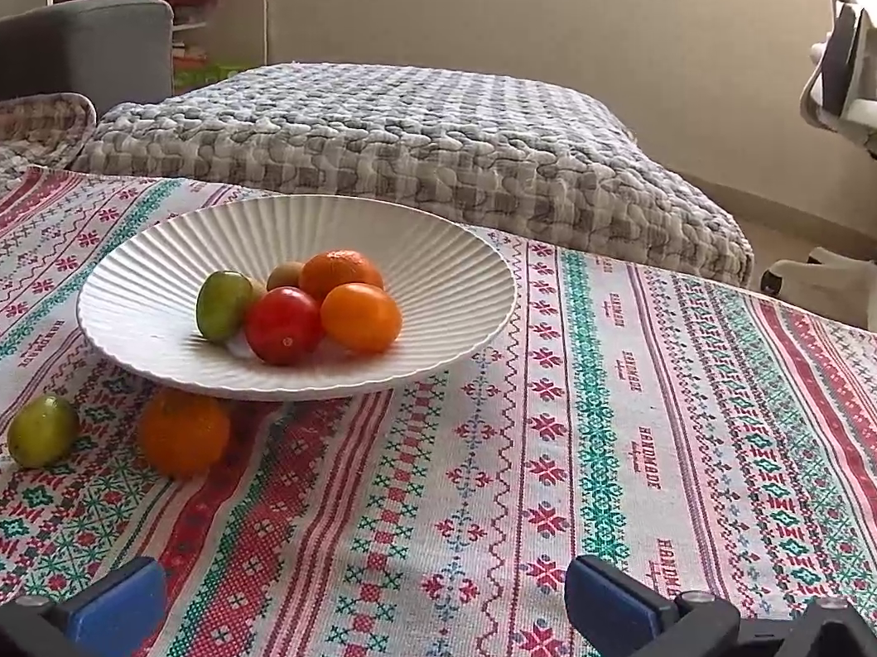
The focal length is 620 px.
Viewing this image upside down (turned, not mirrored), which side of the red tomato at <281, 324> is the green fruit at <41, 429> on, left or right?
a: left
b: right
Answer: b
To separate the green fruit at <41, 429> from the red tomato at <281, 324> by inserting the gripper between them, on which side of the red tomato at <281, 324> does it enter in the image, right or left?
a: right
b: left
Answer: b
